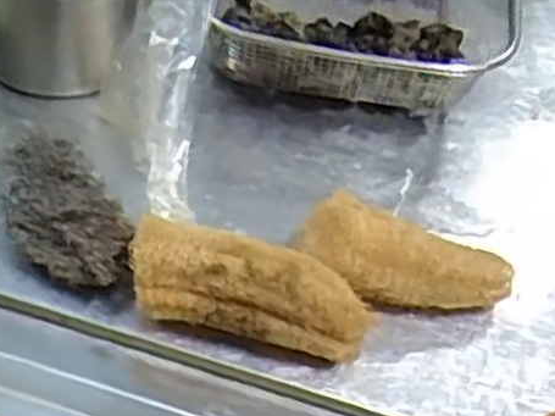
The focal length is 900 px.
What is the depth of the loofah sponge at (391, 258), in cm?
59.4
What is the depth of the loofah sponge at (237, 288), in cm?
57.3
